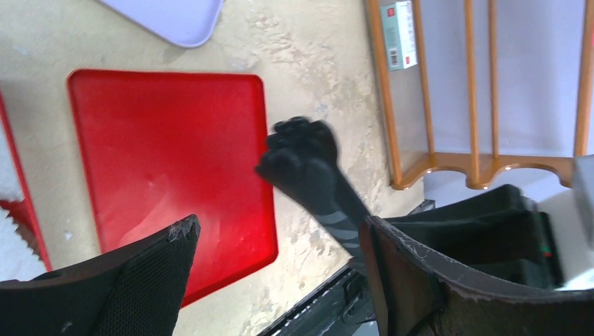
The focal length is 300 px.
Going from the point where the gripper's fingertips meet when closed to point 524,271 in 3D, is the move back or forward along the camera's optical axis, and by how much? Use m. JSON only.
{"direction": "forward", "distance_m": 0.023}

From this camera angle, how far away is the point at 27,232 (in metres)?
0.219

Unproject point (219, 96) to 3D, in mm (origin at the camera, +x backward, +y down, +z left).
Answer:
(-343, -85, 93)

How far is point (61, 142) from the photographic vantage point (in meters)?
0.247

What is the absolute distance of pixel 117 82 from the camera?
10.66 inches

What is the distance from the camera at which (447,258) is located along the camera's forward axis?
0.093m

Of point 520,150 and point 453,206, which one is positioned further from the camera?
point 520,150

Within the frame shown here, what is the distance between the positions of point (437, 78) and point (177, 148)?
58.9 cm

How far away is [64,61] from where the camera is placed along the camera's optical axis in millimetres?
244

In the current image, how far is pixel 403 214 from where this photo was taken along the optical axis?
69.4 centimetres

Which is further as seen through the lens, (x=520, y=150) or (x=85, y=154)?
(x=520, y=150)

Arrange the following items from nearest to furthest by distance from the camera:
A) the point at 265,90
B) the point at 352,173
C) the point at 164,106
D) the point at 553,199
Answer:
the point at 553,199 < the point at 164,106 < the point at 265,90 < the point at 352,173

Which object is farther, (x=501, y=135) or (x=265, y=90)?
(x=501, y=135)

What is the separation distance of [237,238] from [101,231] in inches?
5.87

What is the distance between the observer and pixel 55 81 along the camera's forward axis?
24.2 cm

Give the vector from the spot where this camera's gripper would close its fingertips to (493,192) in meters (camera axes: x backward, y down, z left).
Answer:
(-0.062, -0.010, -0.143)

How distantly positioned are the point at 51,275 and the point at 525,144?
0.734 m

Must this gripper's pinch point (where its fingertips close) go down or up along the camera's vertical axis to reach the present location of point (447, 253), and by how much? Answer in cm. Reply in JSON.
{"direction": "down", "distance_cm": 4.0}

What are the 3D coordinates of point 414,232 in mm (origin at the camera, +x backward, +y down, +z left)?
(-236, 48, -89)

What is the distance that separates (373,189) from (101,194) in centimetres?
45.8

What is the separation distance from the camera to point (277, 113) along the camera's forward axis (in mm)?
407

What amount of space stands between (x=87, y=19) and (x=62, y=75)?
5.3 centimetres

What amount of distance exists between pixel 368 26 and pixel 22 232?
54.6 cm

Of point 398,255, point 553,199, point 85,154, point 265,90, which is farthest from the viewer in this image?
point 265,90

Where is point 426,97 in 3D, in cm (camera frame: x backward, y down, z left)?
(-69.0, -16.9, -28.7)

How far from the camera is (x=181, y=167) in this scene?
0.318 m

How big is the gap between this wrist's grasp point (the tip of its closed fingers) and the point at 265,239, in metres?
0.274
